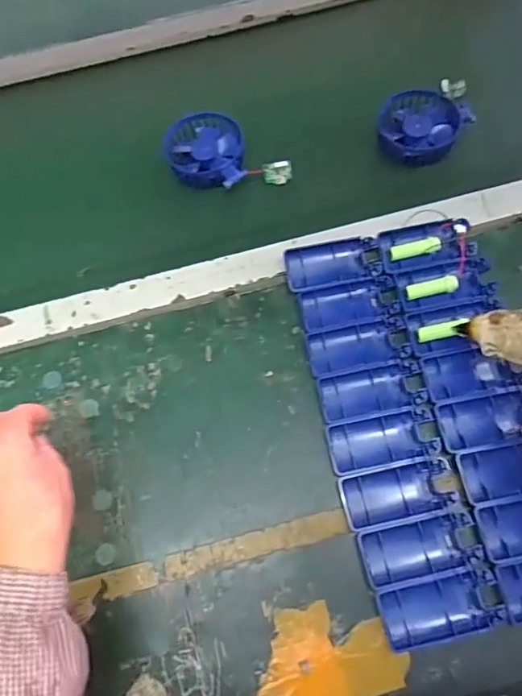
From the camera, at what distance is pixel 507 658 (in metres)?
0.397

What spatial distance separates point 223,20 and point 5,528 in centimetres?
66.1

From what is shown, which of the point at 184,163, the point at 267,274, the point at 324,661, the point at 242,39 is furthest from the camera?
the point at 242,39

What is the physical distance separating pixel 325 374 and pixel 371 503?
0.120 m

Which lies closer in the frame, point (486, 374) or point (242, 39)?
point (486, 374)

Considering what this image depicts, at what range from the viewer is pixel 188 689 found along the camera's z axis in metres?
0.400

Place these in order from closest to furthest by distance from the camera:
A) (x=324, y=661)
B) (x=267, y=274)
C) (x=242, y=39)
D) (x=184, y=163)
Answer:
(x=324, y=661) → (x=267, y=274) → (x=184, y=163) → (x=242, y=39)

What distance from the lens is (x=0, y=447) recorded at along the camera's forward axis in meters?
0.366

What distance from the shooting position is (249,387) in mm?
487

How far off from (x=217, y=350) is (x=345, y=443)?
150 millimetres

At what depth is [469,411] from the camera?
0.463 meters

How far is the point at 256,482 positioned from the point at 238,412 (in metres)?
0.066

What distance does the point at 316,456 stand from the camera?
17.91 inches

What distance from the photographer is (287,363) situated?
49.3cm

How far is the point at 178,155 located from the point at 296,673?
0.520 meters

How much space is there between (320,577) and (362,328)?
22.9 centimetres

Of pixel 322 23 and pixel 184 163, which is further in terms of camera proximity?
pixel 322 23

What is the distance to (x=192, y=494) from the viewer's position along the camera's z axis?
1.497 ft

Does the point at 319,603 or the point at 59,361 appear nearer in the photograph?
the point at 319,603

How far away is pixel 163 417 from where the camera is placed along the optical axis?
48.1 cm

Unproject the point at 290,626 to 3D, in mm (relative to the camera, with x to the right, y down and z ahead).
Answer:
(24, 224, 411)

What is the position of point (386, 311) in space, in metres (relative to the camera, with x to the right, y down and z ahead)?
(0.122, -0.036, 0.495)

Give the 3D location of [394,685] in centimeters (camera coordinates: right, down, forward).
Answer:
(10.3, 26.0, 39.3)
